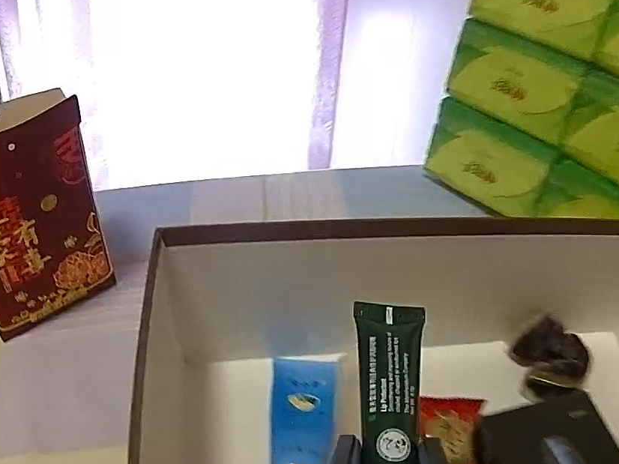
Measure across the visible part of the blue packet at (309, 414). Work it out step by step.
Actual span ≈ 3.7 cm
Edges: (270, 413), (334, 416)
Span in the image = sqrt((334 - 270)^2 + (416 - 413)^2) = 64 px
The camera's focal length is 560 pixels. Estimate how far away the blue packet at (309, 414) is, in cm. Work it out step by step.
Distance = focal length * actual span / span in the image = 560 * 3.7 / 64 = 32.4 cm
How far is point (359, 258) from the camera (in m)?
0.325
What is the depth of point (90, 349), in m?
0.357
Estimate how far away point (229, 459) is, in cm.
32.0
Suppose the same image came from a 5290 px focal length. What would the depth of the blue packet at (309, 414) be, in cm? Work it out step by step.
Distance = focal length * actual span / span in the image = 5290 * 3.7 / 64 = 305.8 cm
